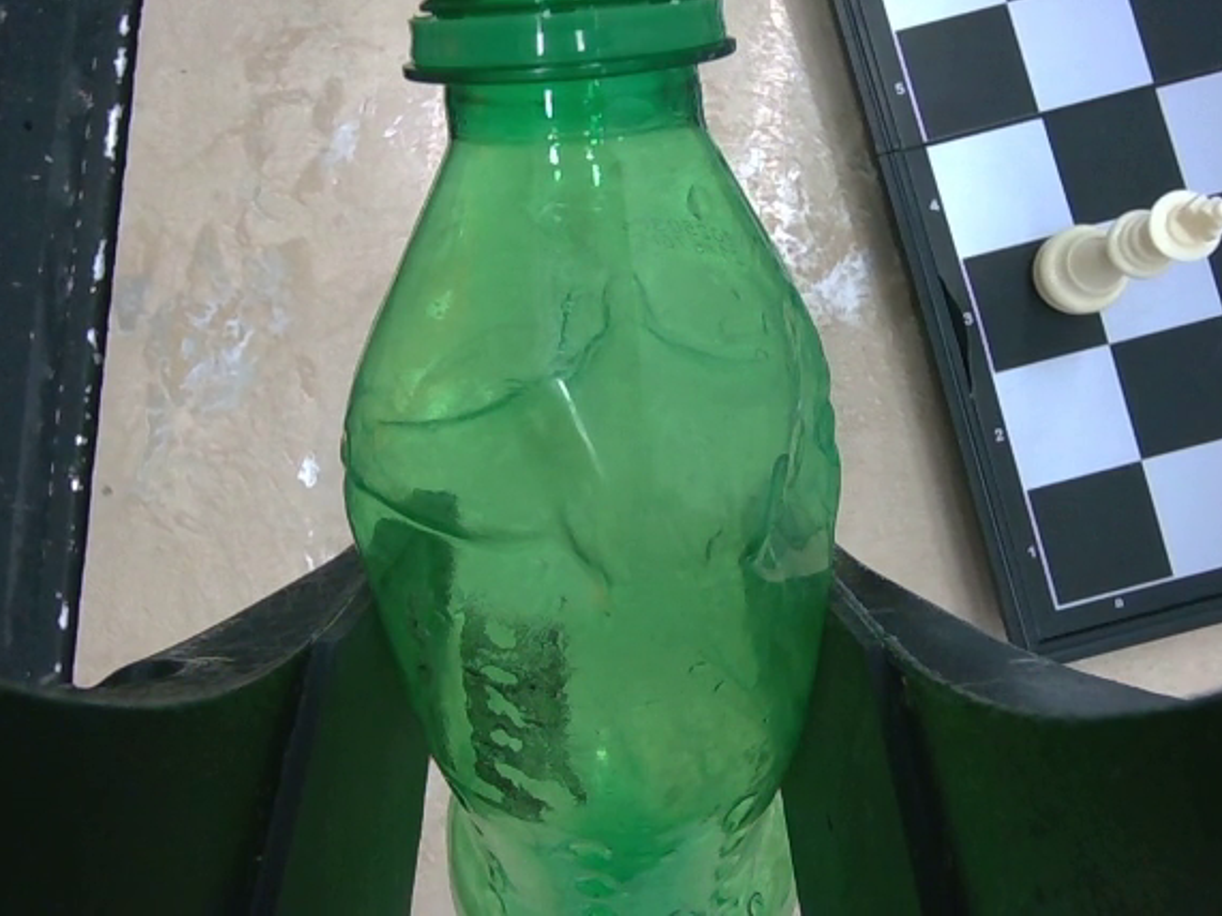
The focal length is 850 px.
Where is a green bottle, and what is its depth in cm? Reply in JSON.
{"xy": [591, 450], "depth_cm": 7.9}
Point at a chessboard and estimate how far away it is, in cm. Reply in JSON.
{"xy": [1062, 50], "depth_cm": 25.2}
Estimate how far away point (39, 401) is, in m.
0.270
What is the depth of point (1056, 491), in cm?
24.5
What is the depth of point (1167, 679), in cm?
26.1
